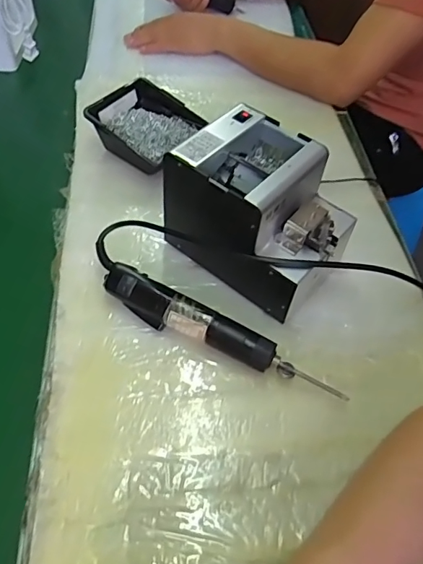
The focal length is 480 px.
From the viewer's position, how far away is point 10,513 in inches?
27.99

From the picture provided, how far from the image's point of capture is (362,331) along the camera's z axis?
53.7 cm

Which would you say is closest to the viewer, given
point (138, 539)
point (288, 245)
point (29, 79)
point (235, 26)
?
point (138, 539)

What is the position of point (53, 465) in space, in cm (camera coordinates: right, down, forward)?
(-14.2, 16.5, 43.6)

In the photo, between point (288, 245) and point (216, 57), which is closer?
point (288, 245)

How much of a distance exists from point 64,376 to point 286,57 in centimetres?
59.3

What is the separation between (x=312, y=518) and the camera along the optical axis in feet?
1.390

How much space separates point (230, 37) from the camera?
31.04 inches

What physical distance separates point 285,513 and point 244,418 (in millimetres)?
89

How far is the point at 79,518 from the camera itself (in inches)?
16.20

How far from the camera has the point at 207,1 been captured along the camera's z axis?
94.8 centimetres

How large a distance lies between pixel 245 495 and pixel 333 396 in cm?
12.9

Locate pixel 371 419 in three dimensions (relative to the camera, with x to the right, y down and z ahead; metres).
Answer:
(0.157, 0.134, 0.474)

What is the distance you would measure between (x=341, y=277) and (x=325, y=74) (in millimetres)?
375

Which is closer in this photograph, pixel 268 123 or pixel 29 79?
pixel 268 123

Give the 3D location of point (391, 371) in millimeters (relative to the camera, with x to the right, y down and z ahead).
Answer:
(190, 94, 510)

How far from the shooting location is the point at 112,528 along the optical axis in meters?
0.410

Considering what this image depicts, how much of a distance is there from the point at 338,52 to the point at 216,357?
522mm

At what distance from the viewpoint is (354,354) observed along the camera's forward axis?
1.711 ft

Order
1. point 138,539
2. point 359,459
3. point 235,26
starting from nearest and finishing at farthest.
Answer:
1. point 138,539
2. point 359,459
3. point 235,26

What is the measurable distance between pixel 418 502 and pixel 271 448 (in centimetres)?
13.2

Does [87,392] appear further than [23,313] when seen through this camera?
No

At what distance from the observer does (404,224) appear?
3.689 ft
